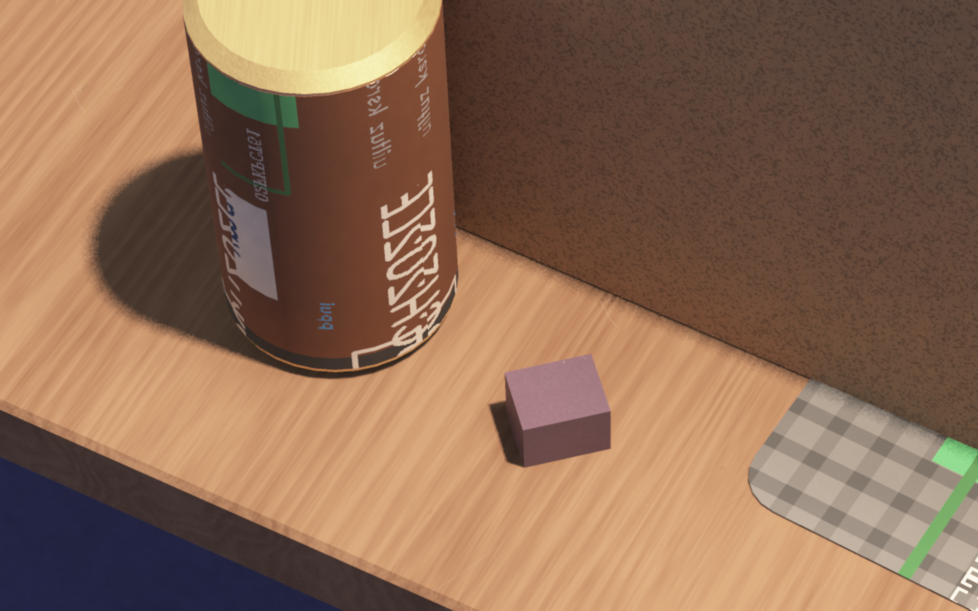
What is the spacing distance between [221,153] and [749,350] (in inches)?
6.35

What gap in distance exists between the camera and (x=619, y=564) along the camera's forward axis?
0.859 m

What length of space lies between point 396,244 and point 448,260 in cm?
3.4

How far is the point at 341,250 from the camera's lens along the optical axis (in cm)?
85.6

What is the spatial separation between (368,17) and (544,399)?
0.121 m

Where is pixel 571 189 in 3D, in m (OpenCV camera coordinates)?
(0.023, -0.032, 0.890)

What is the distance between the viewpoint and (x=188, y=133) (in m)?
0.958

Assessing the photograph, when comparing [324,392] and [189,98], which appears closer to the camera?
[324,392]

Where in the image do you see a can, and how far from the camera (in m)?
(328, 172), 0.831 m

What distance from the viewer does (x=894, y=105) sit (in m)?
0.795

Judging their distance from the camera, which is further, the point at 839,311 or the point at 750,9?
the point at 839,311

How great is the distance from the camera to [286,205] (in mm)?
843

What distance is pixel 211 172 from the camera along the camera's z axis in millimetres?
860

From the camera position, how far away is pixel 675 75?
0.831 m

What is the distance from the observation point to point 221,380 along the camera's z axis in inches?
35.48

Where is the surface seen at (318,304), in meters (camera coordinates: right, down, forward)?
(-0.046, 0.000, 0.874)

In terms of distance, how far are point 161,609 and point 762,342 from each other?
789 mm

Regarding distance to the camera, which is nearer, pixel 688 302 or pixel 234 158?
pixel 234 158
